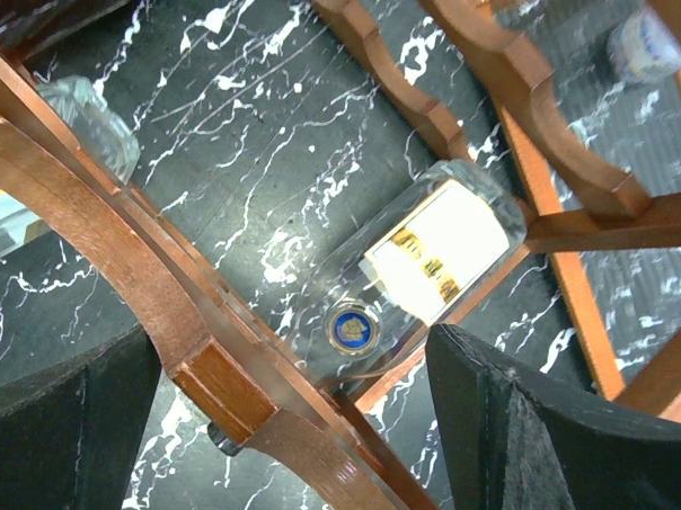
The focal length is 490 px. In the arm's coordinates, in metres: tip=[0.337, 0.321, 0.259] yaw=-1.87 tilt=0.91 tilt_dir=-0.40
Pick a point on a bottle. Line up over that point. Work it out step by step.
Bottle: at (441, 236)
Where the gripper would land: (267, 307)
Offset right in the image ≈ 0.108 m
Offset up in the image ≈ 0.048 m
Image right, in the arm's axes = (cos(yaw), sin(yaw)) = (cos(-1.87), sin(-1.87)) = (-0.295, -0.956)
Image up, in the arm's axes = (-sin(yaw), cos(yaw)) = (0.956, -0.295)
Move = offset right · image right + offset up · image up = 0.108 · (-0.295, -0.956) + 0.048 · (0.956, -0.295) = (0.014, -0.117) m
New position = tip + move = (0.337, 0.321) + (0.014, -0.117) = (0.351, 0.204) m
Length of the move = √(0.014² + (-0.117)²) = 0.118 m
Lined up before the move (within 0.02 m)? 0.118 ≥ 0.02, so no
